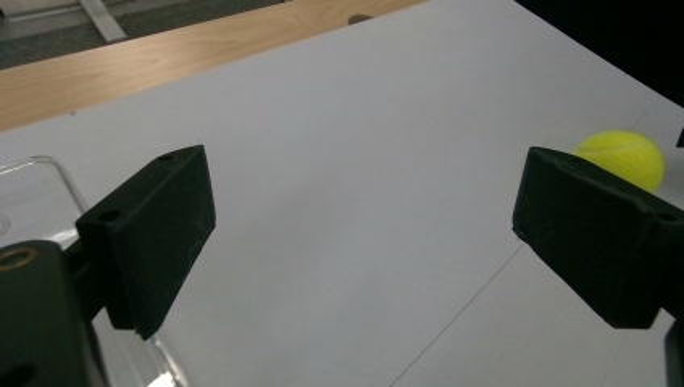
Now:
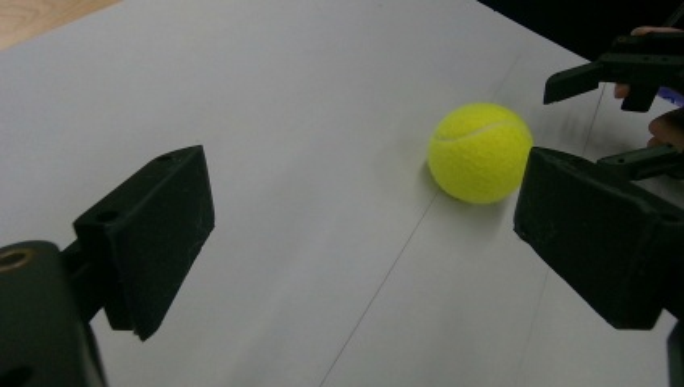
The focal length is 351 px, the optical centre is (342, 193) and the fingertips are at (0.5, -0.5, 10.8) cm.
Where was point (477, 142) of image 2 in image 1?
[618, 155]
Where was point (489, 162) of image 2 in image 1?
[626, 170]
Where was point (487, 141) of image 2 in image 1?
[628, 155]
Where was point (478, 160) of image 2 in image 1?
[617, 167]
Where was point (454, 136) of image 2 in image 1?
[598, 149]
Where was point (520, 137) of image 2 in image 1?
[655, 157]
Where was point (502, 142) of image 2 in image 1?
[640, 158]
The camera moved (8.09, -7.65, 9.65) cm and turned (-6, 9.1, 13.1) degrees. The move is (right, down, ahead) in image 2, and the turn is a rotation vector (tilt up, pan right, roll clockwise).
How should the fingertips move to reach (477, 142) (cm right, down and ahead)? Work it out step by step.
In image 1: (618, 155)
Lens distortion: small
Without the rotation = (618, 155) rotated by (6, -9.1, -13.1) degrees = (525, 72)
Disparity in y = 72 - 142 = -70 px
Pixels from centre = 72 - 193 = -121 px
Depth = (focal length × move down - pixels from centre × move ahead) / disparity = (351 × (-7.65) - (-121) × 9.65) / (-70) = (-2685.15 - (-1167.65)) / (-70) = -1517.5 / (-70) = 21.7 cm
Right of the camera = (x - centre x) × depth / focal length = (477 - 342) × 21.7 / 351 = 8.3 cm
Down from the camera = (y - centre y) × depth / focal length = (142 - 193) × 21.7 / 351 = -3.2 cm
Offset = (right, down, depth) - fingertips = (8.3, -3.2, 21.7) - (0.5, -0.5, 10.8) = (7.8, -2.7, 10.9) cm
Between the fingers? no
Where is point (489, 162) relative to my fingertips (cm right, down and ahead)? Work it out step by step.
In image 1: (626, 170)
Lens distortion: small
Without the rotation = (626, 170) rotated by (6, -9.1, -13.1) degrees = (534, 84)
Disparity in y = 84 - 162 = -78 px
Pixels from centre = 84 - 193 = -109 px
Depth = (focal length × move down - pixels from centre × move ahead) / disparity = (351 × (-7.65) - (-109) × 9.65) / (-78) = (-2685.15 - (-1051.85)) / (-78) = -1633.3 / (-78) = 20.9 cm
Right of the camera = (x - centre x) × depth / focal length = (489 - 342) × 20.9 / 351 = 8.8 cm
Down from the camera = (y - centre y) × depth / focal length = (162 - 193) × 20.9 / 351 = -1.8 cm
Offset = (right, down, depth) - fingertips = (8.8, -1.8, 20.9) - (0.5, -0.5, 10.8) = (8.3, -1.3, 10.1) cm
Between the fingers? no
